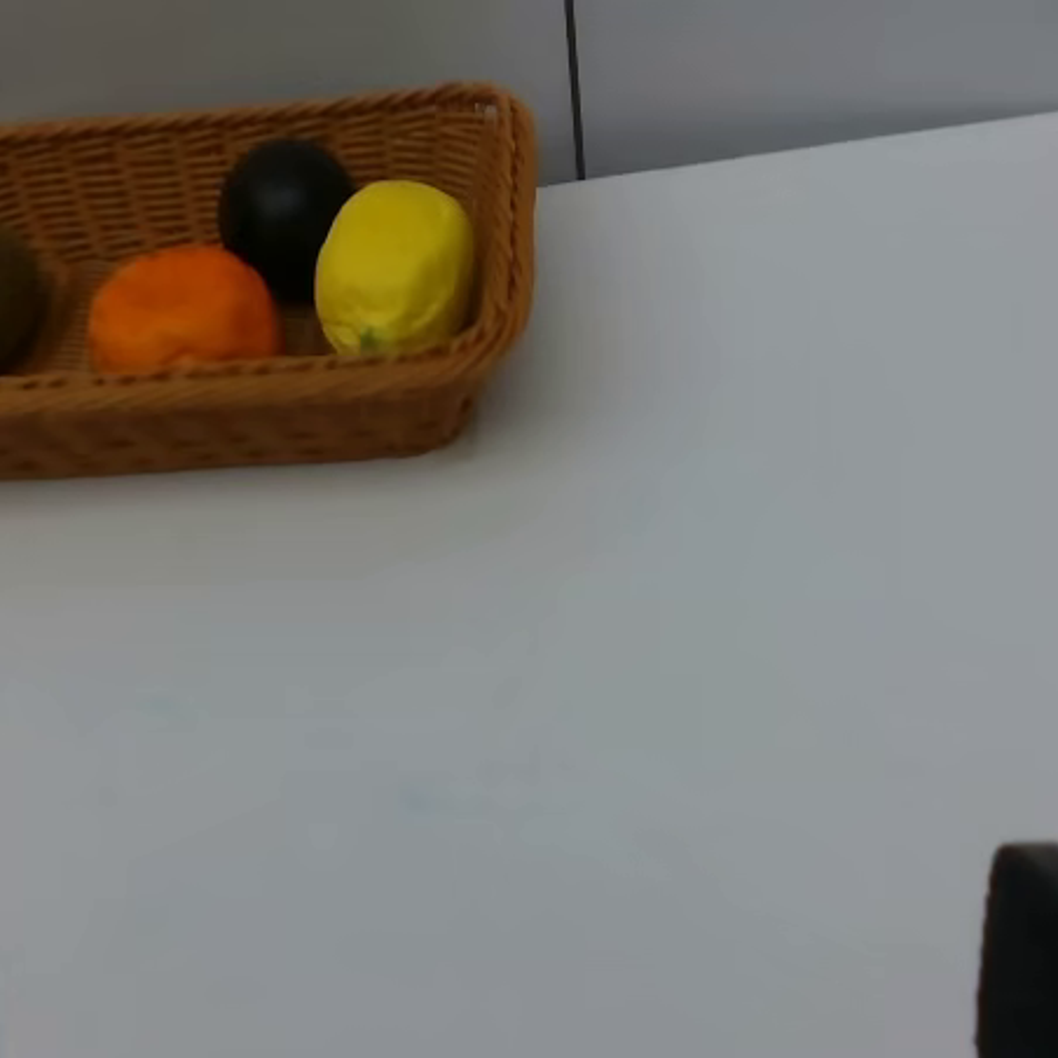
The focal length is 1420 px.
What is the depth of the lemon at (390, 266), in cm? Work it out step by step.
Actual size ~ 6.1 cm
Edges: (317, 266), (473, 266)
Size in pixels = 473 - 317 = 156 px
Depth = focal length * actual size / size in pixels = 1420 * 6.1 / 156 = 55.5 cm
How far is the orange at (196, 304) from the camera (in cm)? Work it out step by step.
Actual size ~ 7.0 cm
Edges: (90, 317), (269, 296)
Size in pixels = sqrt((269 - 90)**2 + (317 - 296)**2) = 180 px
Depth = focal length * actual size / size in pixels = 1420 * 7.0 / 180 = 55.2 cm
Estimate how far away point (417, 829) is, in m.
0.439
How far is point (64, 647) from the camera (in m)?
0.509
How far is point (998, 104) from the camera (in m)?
0.703
